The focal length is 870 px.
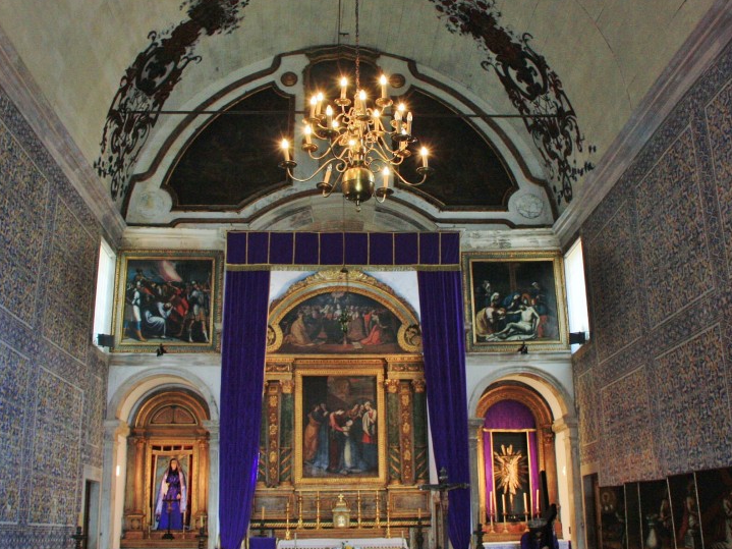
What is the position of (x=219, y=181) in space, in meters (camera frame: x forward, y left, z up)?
(16.46, 2.77, 1.75)

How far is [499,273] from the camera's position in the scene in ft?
52.9

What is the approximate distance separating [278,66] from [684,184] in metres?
8.87

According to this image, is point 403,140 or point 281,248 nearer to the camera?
point 403,140

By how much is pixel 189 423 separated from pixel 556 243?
27.7ft

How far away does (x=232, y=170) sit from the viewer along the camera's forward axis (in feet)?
54.2

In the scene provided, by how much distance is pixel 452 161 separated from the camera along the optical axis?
16.7 meters

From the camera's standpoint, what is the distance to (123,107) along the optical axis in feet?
46.0

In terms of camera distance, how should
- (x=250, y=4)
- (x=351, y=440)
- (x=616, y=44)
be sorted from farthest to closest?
1. (x=351, y=440)
2. (x=250, y=4)
3. (x=616, y=44)

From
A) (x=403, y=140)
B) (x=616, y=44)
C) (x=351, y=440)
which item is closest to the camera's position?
(x=403, y=140)

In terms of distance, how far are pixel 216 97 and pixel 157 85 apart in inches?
74.4

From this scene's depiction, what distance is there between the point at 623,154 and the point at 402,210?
5.46m

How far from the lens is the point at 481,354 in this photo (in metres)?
15.9

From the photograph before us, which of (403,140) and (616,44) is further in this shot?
(616,44)

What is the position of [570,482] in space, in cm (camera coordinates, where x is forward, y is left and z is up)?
(1593, -376, -381)

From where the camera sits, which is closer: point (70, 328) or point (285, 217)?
point (70, 328)

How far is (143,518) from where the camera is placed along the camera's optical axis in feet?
57.6

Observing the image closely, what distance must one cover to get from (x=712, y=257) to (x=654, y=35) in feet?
9.77

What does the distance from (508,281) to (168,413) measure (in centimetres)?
774

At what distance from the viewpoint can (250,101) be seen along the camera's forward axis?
1668 centimetres

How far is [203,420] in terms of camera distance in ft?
59.8

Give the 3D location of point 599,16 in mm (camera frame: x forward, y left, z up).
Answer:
(11689, -3189, 3523)

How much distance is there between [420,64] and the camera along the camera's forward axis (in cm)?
1669
